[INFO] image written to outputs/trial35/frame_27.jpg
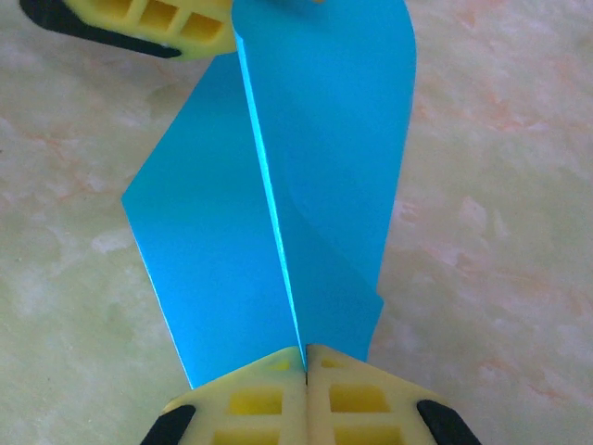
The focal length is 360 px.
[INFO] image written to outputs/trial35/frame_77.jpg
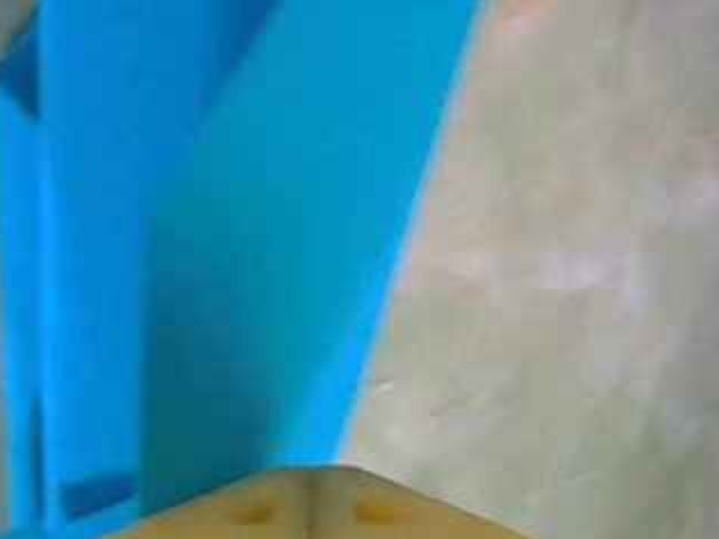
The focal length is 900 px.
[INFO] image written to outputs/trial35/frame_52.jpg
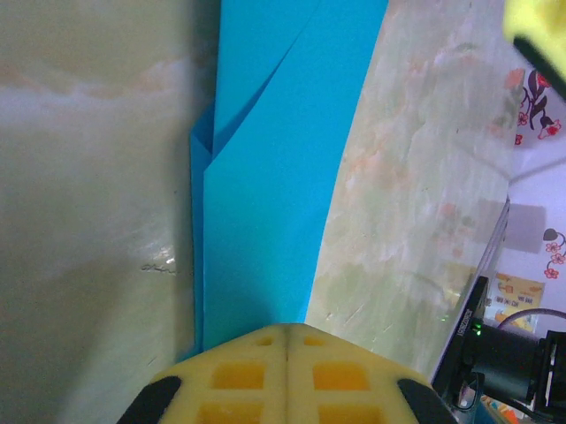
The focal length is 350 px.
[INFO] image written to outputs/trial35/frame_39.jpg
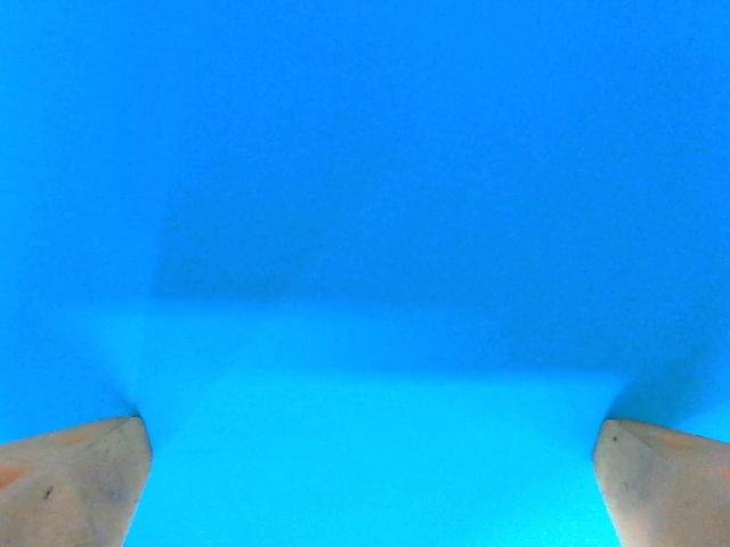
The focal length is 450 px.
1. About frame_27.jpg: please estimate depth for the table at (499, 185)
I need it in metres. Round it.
0.17
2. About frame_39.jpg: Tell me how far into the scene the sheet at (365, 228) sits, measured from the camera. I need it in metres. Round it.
0.07
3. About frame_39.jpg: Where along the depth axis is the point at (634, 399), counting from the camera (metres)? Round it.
0.09
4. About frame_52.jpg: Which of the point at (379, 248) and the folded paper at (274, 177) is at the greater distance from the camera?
point at (379, 248)
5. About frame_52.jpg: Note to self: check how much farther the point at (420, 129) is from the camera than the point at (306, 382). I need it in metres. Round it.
0.11
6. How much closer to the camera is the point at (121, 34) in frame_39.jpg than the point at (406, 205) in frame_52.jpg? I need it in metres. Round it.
0.11
